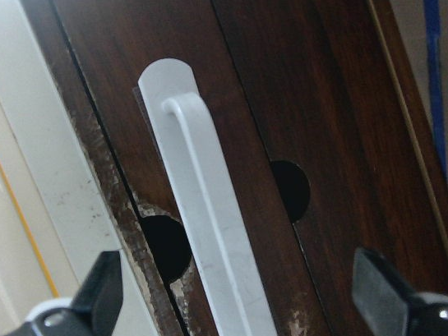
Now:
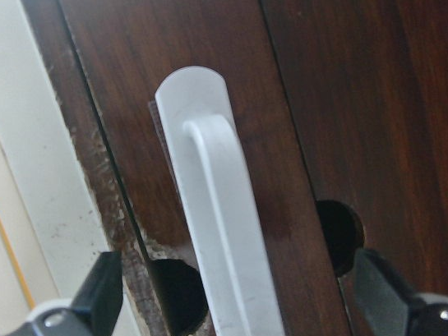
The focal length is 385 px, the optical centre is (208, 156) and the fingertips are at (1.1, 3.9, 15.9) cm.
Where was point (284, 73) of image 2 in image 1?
[236, 62]
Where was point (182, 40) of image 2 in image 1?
[155, 39]
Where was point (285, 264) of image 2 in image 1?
[250, 214]
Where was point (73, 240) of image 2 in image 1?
[76, 206]
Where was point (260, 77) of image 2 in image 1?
[219, 65]
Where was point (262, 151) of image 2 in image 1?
[225, 123]
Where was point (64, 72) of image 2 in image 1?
[63, 67]
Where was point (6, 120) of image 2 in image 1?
[15, 108]
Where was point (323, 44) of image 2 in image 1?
[264, 40]
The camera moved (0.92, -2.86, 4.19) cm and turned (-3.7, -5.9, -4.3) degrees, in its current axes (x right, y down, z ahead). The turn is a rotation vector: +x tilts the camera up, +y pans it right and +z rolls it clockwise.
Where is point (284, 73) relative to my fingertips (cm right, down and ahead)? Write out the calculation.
Same point in image 1: (236, 62)
Lens distortion: small
With the camera's turn undone = (236, 62) rotated by (3.7, 5.9, 4.3) degrees = (285, 38)
Parallax in y = 38 - 73 = -35 px
Pixels from centre = 38 - 156 = -118 px
Depth = (focal length * move down - pixels from centre * move ahead) / parallax = (385 * (-2.86) - (-118) * 4.19) / (-35) = (-1101.1 - (-494.42)) / (-35) = -606.68 / (-35) = 17.3 cm
Right of the camera = (x - centre x) * depth / focal length = (284 - 208) * 17.3 / 385 = 3.4 cm
Down from the camera = (y - centre y) * depth / focal length = (73 - 156) * 17.3 / 385 = -3.7 cm
Offset = (right, down, depth) - fingertips = (3.4, -3.7, 17.3) - (1.1, 3.9, 15.9) = (2.3, -7.6, 1.4) cm
Between the fingers? no
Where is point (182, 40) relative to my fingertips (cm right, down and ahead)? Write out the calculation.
Same point in image 1: (155, 39)
Lens distortion: small
With the camera's turn undone = (155, 39) rotated by (3.7, 5.9, 4.3) degrees = (204, 10)
Parallax in y = 10 - 40 = -30 px
Pixels from centre = 10 - 156 = -146 px
Depth = (focal length * move down - pixels from centre * move ahead) / parallax = (385 * (-2.86) - (-146) * 4.19) / (-30) = (-1101.1 - (-611.74)) / (-30) = -489.36 / (-30) = 16.3 cm
Right of the camera = (x - centre x) * depth / focal length = (182 - 208) * 16.3 / 385 = -1.1 cm
Down from the camera = (y - centre y) * depth / focal length = (40 - 156) * 16.3 / 385 = -4.9 cm
Offset = (right, down, depth) - fingertips = (-1.1, -4.9, 16.3) - (1.1, 3.9, 15.9) = (-2.2, -8.8, 0.4) cm
Between the fingers? no
